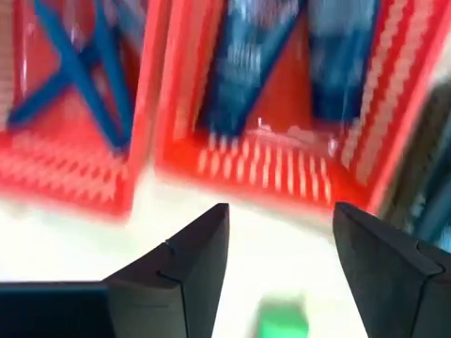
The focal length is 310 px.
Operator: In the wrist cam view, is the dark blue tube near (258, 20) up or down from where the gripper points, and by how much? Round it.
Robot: Should be 7 centimeters up.
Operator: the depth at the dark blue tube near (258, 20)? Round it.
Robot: I'd estimate 17 centimeters.
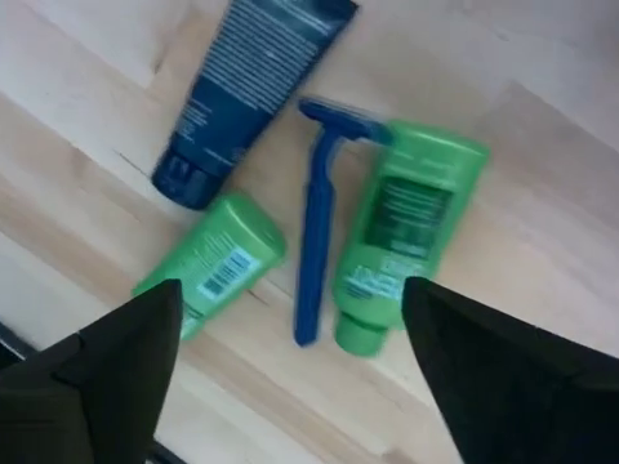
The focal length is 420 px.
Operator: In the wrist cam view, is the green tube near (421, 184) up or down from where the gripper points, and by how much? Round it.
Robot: Should be 2 centimeters up.
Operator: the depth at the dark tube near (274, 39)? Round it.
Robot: I'd estimate 16 centimeters.
